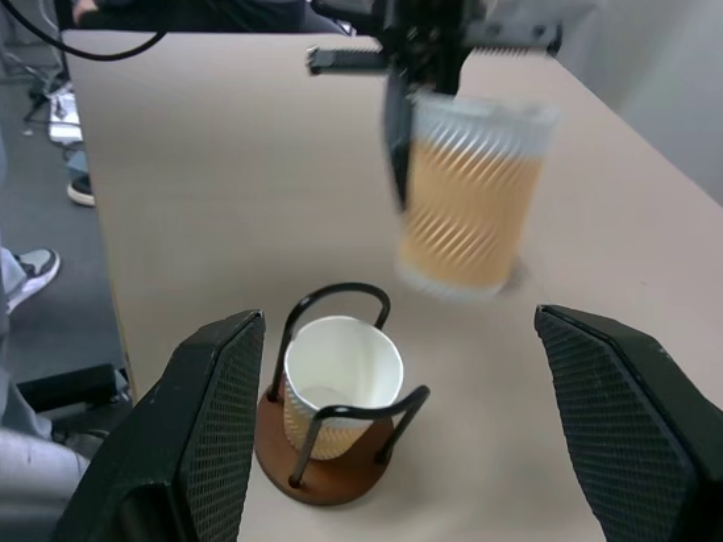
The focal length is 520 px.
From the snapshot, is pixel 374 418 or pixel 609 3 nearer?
pixel 374 418

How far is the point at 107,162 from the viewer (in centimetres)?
49.1

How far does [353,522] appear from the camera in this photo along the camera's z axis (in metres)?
0.34

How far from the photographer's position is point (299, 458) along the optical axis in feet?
1.00

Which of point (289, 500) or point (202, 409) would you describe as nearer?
point (202, 409)

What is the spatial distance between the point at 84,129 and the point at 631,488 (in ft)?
1.87

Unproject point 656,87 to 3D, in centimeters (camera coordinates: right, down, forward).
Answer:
(50.4, -31.4, 88.6)

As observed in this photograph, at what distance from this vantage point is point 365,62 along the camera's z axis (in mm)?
277

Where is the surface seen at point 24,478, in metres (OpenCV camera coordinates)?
(-0.308, 0.190, 0.465)

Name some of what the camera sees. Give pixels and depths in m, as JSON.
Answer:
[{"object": "cup", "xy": [469, 197], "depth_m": 0.239}, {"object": "holder", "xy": [327, 461], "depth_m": 0.346}]

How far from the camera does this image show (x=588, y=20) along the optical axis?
948 mm

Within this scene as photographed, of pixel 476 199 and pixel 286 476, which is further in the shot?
pixel 286 476

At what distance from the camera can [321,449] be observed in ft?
1.05

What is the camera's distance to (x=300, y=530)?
0.33 m

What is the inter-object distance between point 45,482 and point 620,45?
105.9cm

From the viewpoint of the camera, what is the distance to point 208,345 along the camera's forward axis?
0.08 meters

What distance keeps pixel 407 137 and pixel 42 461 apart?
1.549 feet

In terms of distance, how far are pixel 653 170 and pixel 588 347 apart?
0.78 m
